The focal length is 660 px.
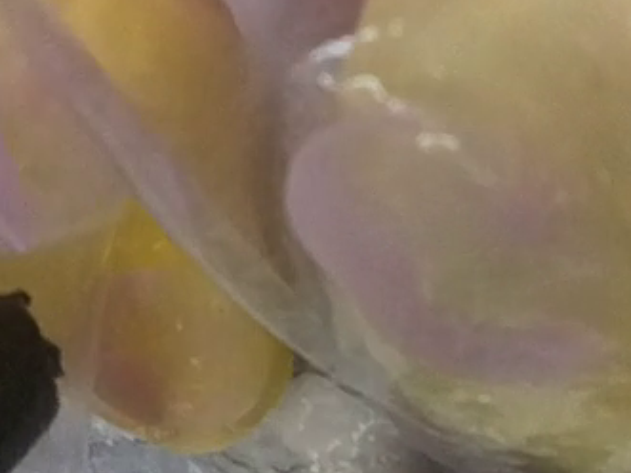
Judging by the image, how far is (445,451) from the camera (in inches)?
4.06

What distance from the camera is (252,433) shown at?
0.116 metres

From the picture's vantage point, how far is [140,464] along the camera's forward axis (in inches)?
4.70

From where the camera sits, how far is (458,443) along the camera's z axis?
102 mm
